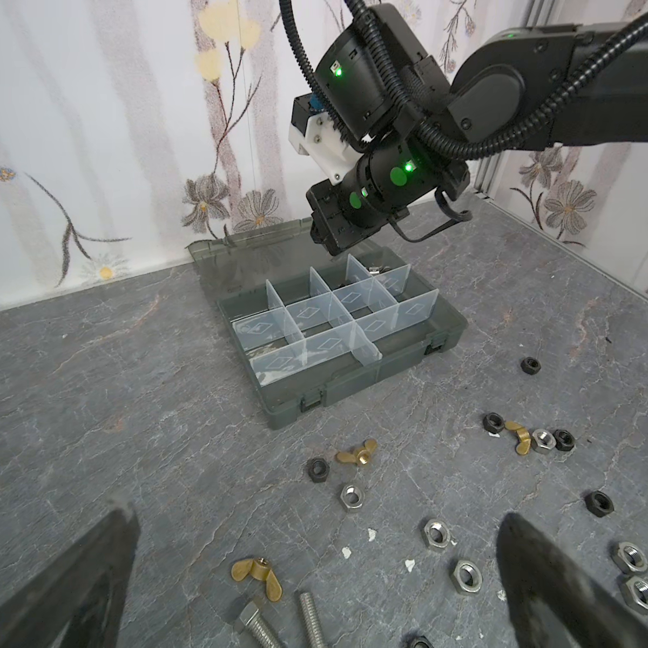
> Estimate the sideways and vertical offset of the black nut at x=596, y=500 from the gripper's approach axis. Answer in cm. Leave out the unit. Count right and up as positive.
[+30.4, -24.8]
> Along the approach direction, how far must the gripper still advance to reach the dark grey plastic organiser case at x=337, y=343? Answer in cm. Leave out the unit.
36.4
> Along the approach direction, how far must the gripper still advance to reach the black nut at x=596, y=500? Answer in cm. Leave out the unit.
19.9
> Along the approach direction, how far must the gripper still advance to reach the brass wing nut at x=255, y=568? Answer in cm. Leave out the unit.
13.3
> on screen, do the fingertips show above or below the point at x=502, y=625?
above
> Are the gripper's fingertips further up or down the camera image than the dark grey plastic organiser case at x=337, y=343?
down
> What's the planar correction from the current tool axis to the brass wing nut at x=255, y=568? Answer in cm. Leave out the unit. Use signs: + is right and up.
[-5.2, -24.0]
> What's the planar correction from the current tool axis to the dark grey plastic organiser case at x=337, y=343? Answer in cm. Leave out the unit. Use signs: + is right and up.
[+3.6, -15.9]
